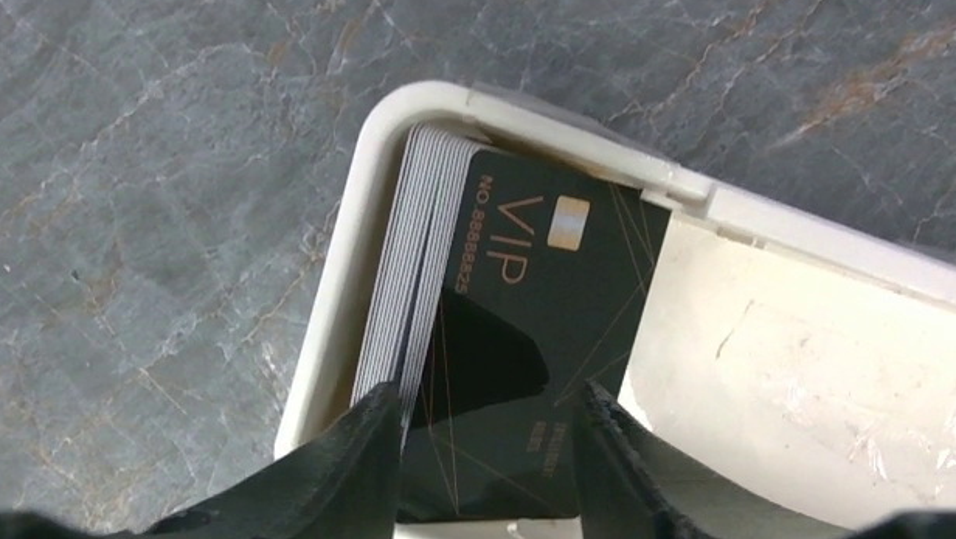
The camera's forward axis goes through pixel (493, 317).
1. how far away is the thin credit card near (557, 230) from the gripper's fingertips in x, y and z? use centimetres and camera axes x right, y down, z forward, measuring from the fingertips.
[1.5, -3.5, -0.6]
